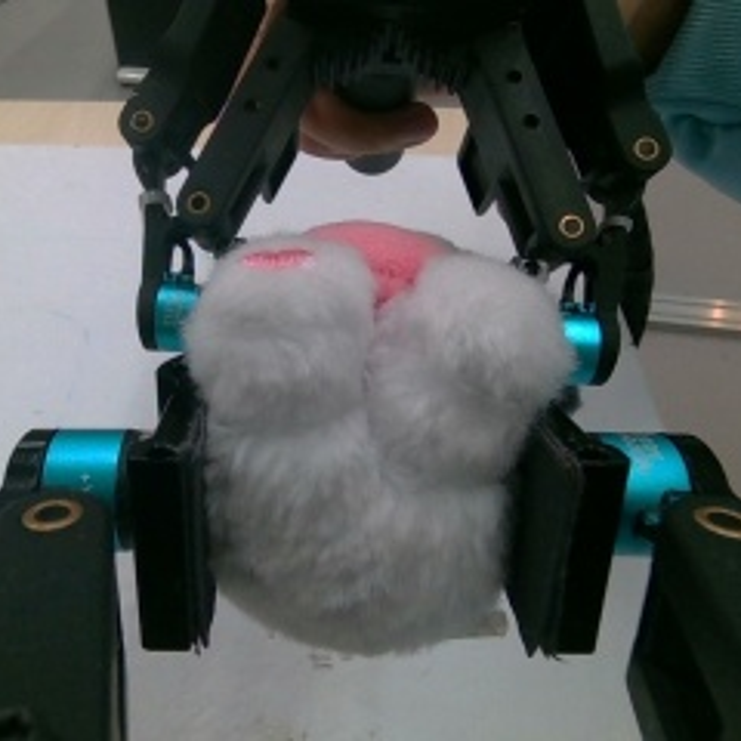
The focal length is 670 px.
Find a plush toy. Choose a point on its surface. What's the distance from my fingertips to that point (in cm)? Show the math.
Where the fingertips would meet: pixel (343, 407), depth ~ 11.2 cm
Plush toy: pixel (378, 353), depth ~ 8.2 cm
Forward = object depth - fingertip depth = 8.2 - 11.2 = -3.0 cm
Right of the fingertips ~ 0.1 cm
Down from the fingertips ~ -0.8 cm
Distance = sqrt(forward**2 + right**2 + down**2) = sqrt((-3.0)**2 + 0.1**2 + (-0.8)**2) = 3.1 cm
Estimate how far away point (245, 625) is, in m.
0.265
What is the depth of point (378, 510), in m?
0.080
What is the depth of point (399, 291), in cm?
8.6
